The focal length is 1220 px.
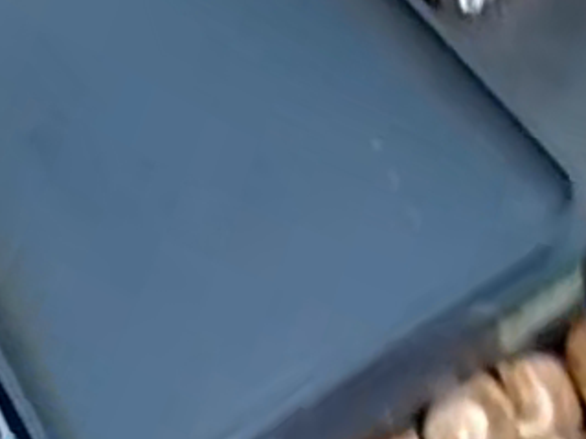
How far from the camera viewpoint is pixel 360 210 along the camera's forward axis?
1.826ft

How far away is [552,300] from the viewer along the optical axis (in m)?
0.556

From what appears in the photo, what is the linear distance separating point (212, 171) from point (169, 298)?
0.201 ft

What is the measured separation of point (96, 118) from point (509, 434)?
24.6 cm

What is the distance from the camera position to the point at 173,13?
61.2cm

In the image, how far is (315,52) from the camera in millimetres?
575

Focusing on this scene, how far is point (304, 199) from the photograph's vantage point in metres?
0.565

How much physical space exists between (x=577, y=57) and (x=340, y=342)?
28.6cm

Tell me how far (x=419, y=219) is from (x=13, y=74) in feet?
0.693

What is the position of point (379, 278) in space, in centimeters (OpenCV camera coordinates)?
(3.9, 2.6, 55.0)

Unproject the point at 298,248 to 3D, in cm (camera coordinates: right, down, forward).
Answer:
(0.3, 1.3, 56.2)

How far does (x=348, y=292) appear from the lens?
552mm

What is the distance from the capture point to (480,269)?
52.6 cm

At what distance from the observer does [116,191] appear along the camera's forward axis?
1.922ft

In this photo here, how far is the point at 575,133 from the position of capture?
2.279 ft

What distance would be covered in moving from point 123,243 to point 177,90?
77 mm

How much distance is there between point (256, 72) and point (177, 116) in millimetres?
43

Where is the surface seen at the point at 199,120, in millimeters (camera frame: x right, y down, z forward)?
(-44, -47, 585)
